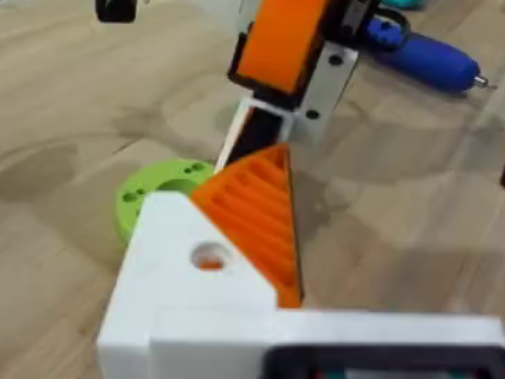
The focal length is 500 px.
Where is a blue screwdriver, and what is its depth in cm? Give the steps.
Location: (418, 54)
Edges: (420, 81), (439, 42)
Span in the image = √((439 − 420)² + (81 − 42)²) = 43 px
Real span ≈ 4.5 cm
Distance = focal length × real span / span in the image = 500 × 4.5 / 43 = 52.3 cm
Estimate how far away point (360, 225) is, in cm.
37.9
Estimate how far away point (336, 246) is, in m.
0.361
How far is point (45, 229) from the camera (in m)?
0.342
